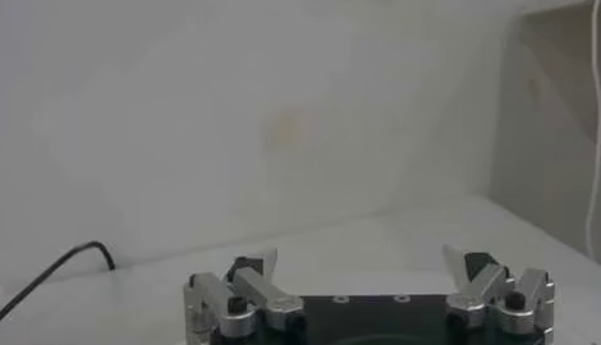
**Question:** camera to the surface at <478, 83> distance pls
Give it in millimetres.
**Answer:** 567 mm

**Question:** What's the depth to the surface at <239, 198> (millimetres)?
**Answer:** 584 mm

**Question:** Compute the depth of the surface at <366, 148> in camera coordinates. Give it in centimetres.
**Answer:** 57.9 cm

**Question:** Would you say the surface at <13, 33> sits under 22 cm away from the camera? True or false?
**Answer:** false

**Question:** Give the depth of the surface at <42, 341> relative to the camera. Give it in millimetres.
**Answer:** 448 mm

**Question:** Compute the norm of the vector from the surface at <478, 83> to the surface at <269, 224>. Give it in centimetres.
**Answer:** 35.4 cm

